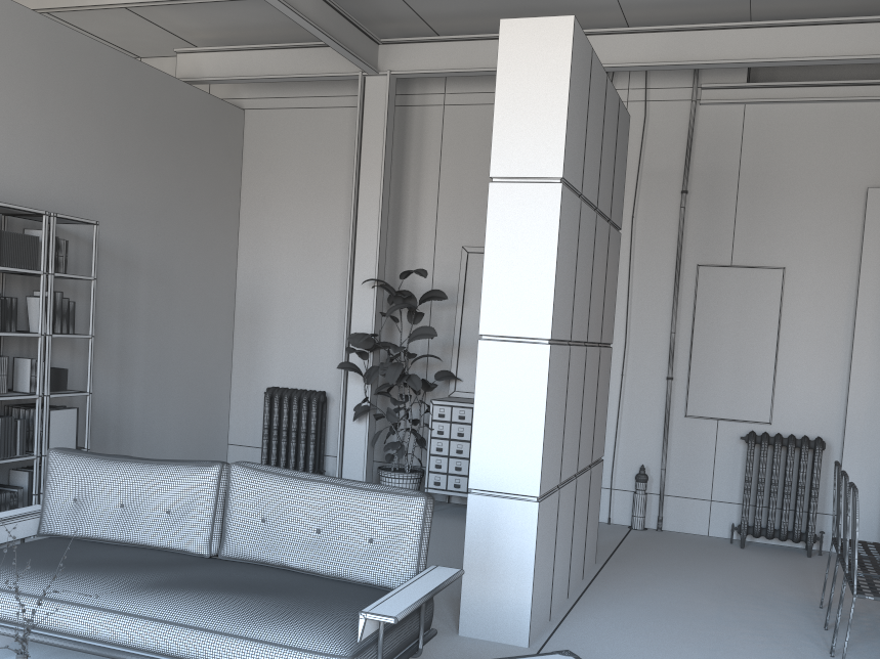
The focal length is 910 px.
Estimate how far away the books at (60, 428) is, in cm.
655.8
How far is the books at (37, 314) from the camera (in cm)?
641.0
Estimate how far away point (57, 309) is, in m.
6.444
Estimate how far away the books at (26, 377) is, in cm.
643.4
